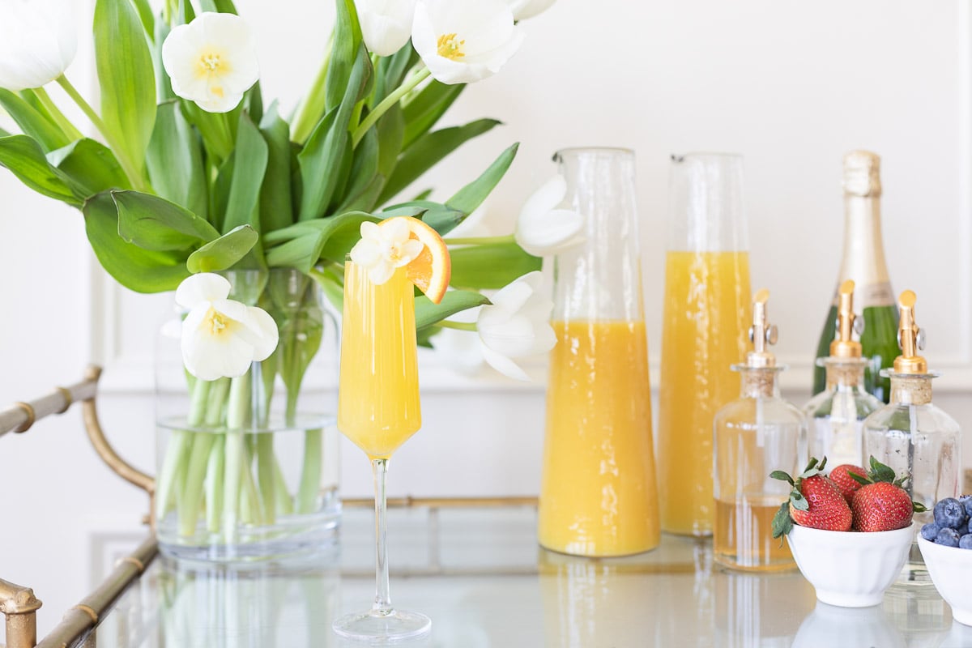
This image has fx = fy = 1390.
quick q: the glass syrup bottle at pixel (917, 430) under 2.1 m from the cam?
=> yes
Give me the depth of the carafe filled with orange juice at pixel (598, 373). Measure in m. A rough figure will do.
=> 1.08
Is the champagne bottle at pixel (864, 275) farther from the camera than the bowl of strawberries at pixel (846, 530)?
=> yes
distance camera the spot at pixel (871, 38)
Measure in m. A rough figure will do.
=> 1.29
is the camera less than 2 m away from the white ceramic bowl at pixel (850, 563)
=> yes
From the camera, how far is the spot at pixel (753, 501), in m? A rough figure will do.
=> 1.03
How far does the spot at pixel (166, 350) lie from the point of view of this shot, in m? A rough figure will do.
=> 1.09
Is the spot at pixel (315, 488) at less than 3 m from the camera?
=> yes
